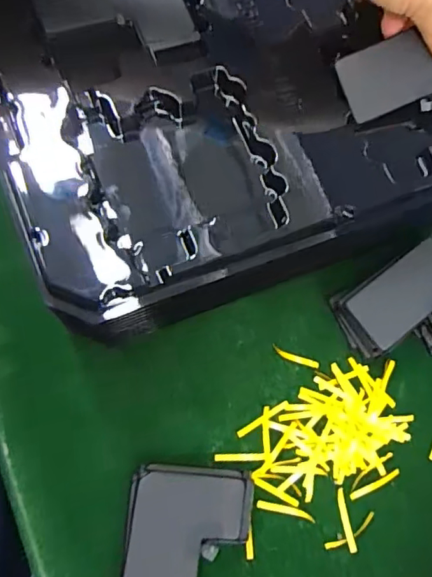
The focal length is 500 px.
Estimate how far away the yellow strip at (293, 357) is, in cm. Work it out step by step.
Endpoints: (274, 350), (319, 367)
Real span ≈ 2.9 cm
Span in pixels = √((319 - 274)² + (367 - 350)²) = 48 px
Depth = focal length · real span / span in pixels = 500 · 2.9 / 48 = 30.2 cm
